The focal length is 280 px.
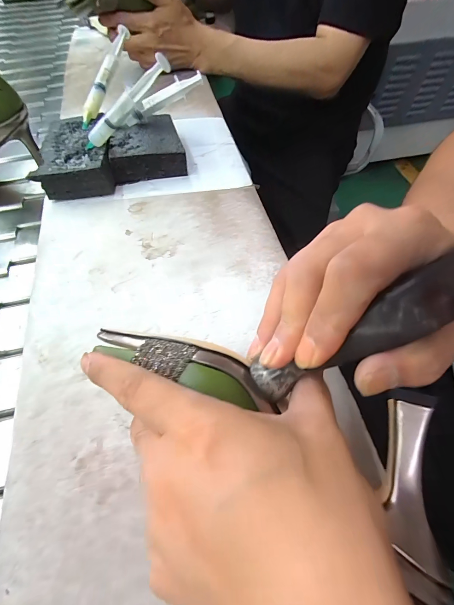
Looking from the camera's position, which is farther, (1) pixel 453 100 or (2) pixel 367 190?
(2) pixel 367 190

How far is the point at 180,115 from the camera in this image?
427mm

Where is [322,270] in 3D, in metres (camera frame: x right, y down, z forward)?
(0.047, -0.016, 0.139)

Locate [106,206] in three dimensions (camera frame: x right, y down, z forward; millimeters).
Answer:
(-141, -113, 327)

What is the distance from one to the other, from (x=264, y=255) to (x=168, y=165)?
168mm

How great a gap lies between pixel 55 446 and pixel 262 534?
0.559ft

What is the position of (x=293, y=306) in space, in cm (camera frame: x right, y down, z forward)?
(3.5, 0.2, 14.5)

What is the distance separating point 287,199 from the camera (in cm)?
78.1

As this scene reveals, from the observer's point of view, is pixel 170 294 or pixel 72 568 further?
pixel 170 294

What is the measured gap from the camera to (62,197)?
12.88 inches

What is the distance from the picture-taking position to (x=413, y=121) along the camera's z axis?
128.0cm

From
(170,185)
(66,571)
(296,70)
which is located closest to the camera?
(66,571)

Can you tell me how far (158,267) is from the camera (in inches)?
10.97

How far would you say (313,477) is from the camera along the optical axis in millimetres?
103

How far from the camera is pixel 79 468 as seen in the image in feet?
0.621

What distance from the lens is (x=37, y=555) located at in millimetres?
166

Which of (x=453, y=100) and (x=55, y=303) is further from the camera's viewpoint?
(x=453, y=100)

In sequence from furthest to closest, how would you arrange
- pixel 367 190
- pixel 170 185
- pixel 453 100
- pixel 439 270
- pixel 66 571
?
pixel 367 190 > pixel 453 100 > pixel 170 185 > pixel 66 571 > pixel 439 270

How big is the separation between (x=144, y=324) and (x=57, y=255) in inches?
5.07

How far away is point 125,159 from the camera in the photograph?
32.3 cm

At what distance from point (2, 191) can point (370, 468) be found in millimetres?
613

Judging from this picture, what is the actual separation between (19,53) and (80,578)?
1.115m

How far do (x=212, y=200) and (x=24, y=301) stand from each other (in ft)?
0.827
